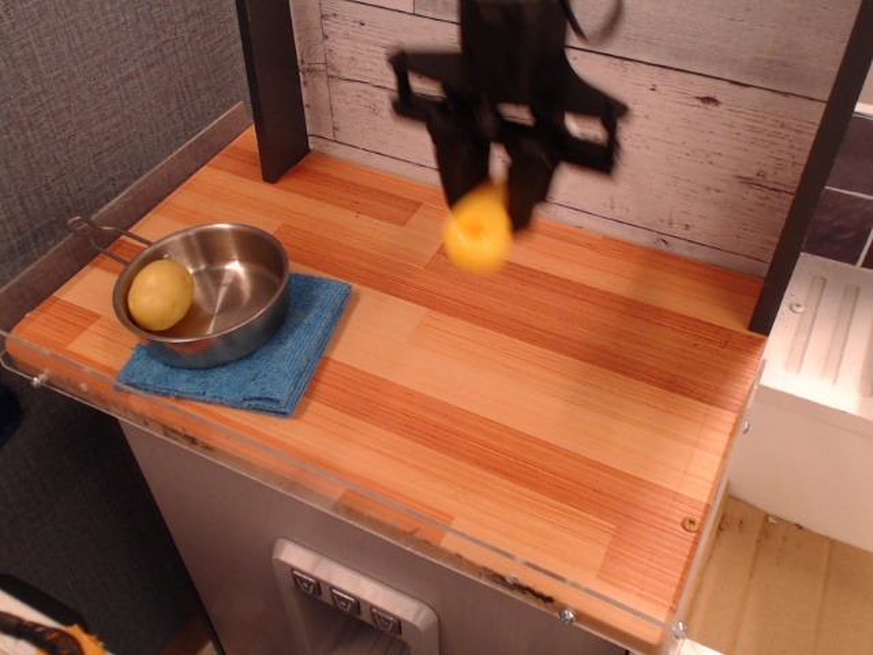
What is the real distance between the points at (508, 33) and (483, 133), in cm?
5.4
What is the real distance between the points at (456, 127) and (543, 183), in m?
0.04
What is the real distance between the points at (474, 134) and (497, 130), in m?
0.01
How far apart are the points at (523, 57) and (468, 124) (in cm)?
4.6
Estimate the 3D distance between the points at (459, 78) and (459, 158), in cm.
3.4
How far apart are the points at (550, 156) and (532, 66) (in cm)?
3.8
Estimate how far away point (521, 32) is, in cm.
30.0
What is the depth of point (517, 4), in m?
0.29
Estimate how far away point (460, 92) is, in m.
0.33
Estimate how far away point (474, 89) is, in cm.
32.8
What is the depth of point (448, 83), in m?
0.34
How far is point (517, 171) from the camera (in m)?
0.34
